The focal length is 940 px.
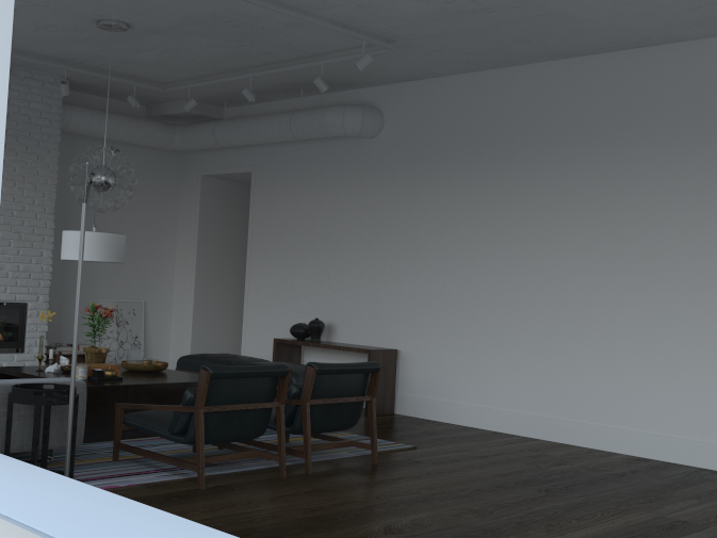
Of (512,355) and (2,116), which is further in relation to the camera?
(512,355)

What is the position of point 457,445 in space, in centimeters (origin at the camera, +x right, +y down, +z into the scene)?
(77, 138, 741)

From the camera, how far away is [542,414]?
8002 millimetres

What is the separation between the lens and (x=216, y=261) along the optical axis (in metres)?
11.6

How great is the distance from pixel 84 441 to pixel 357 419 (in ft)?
6.19

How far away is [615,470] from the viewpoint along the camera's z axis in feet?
22.1

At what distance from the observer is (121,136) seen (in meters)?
10.6

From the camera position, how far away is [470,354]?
28.0 feet

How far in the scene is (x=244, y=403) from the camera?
5.67 m

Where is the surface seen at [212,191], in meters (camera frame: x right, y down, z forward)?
(-1.79, -0.96, 11.55)

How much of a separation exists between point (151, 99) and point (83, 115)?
38.1 inches

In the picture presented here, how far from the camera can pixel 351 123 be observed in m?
9.26

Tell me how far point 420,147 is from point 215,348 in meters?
4.11

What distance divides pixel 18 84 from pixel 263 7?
12.8 feet

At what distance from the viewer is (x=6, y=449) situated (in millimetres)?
5227

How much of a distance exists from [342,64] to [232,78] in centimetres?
120

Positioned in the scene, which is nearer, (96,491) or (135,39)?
(96,491)

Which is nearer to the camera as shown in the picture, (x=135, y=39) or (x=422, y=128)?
(x=135, y=39)

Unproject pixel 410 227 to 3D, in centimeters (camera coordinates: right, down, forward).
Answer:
(50, -40, 909)

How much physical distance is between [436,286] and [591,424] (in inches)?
77.7

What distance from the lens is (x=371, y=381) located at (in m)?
6.47

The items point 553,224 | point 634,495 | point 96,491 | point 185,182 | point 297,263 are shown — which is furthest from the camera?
point 185,182

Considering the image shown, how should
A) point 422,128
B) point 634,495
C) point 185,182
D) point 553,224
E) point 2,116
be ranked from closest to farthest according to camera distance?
point 2,116 < point 634,495 < point 553,224 < point 422,128 < point 185,182
